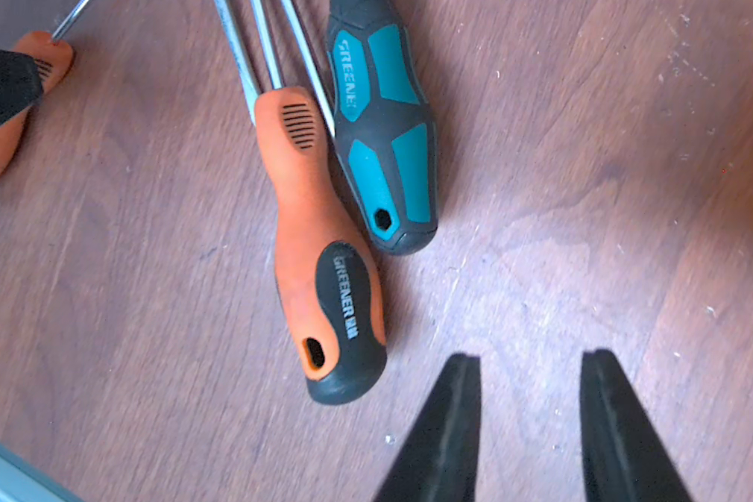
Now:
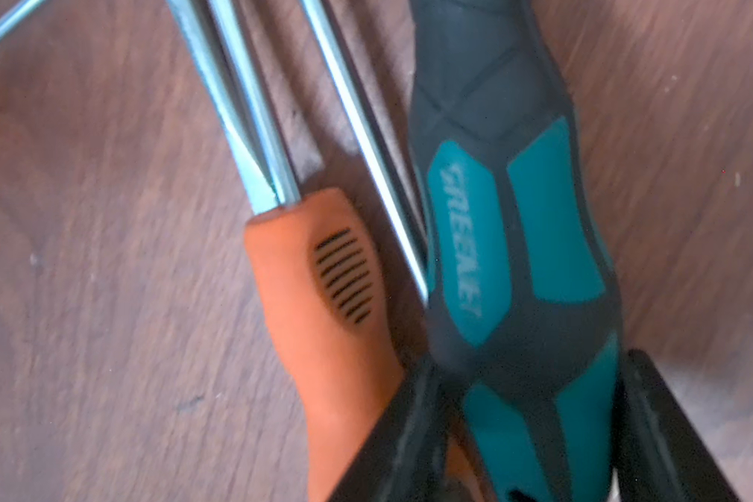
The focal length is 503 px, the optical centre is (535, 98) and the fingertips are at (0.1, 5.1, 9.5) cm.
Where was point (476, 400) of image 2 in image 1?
[355, 152]
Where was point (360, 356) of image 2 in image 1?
[306, 165]
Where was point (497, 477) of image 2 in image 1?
[369, 202]
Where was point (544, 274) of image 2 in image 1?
[386, 88]
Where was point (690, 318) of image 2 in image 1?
[484, 158]
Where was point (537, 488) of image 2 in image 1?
[387, 204]
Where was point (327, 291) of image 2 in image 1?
[287, 128]
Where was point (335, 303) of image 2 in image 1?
[290, 135]
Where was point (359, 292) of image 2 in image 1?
[305, 135]
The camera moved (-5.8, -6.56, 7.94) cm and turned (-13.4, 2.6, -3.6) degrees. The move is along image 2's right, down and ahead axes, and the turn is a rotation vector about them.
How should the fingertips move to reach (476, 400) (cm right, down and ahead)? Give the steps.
In image 1: (355, 152)
Lens distortion: small
With the camera's turn undone = (355, 152) rotated by (13.4, -2.6, 3.6) degrees = (328, 21)
Shift in y = 21 - 400 = -379 px
Pixels from centre = 21 - 98 = -77 px
Depth = (focal length · move down - pixels from centre · move ahead) / shift = (503 · (-6.56) - (-77) · 7.94) / (-379) = (-3299.68 - (-611.38)) / (-379) = -2688.3 / (-379) = 7.1 cm
Right of the camera ≈ -0.8 cm
Down from the camera ≈ 4.0 cm
From the fingertips = (right, down, depth) - fingertips = (-0.8, 4.0, 7.1) - (0.1, 5.1, 9.5) = (-0.9, -1.1, -2.4) cm
Between the fingers? no
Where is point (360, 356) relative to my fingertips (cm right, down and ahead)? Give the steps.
In image 1: (306, 165)
Lens distortion: small
With the camera's turn undone = (306, 165) rotated by (13.4, -2.6, 3.6) degrees = (278, 31)
Shift in y = 31 - 356 = -325 px
Pixels from centre = 31 - 98 = -67 px
Depth = (focal length · move down - pixels from centre · move ahead) / shift = (503 · (-6.56) - (-67) · 7.94) / (-325) = (-3299.68 - (-531.98)) / (-325) = -2767.7 / (-325) = 8.5 cm
Right of the camera ≈ -3.0 cm
Down from the camera ≈ 4.1 cm
From the fingertips = (right, down, depth) - fingertips = (-3.0, 4.1, 8.5) - (0.1, 5.1, 9.5) = (-3.1, -1.0, -1.0) cm
Between the fingers? maybe
